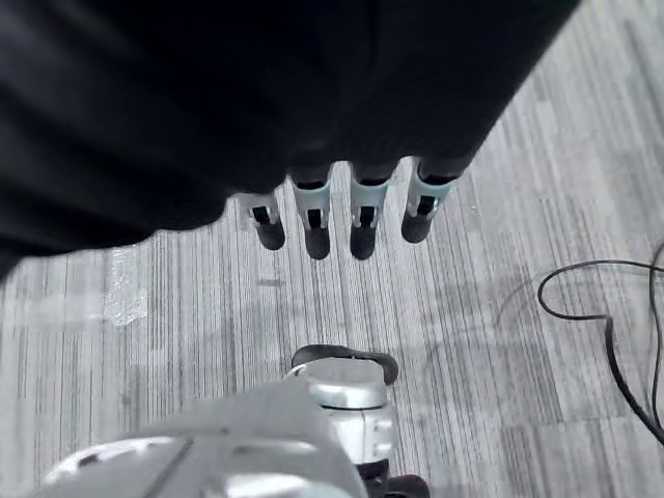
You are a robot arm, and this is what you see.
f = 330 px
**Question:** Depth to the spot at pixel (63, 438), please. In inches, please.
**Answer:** The spot at pixel (63, 438) sits about 23.7 in away.

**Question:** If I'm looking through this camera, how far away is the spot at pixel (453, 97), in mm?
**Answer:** Approximately 77 mm.

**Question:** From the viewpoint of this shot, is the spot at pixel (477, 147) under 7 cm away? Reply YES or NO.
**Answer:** NO

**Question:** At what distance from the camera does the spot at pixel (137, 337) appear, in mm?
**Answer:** Its depth is about 636 mm.

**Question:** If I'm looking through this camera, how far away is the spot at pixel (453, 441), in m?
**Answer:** That's 0.573 m.

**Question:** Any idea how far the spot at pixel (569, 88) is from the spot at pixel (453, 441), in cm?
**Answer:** Approximately 77.4 cm.

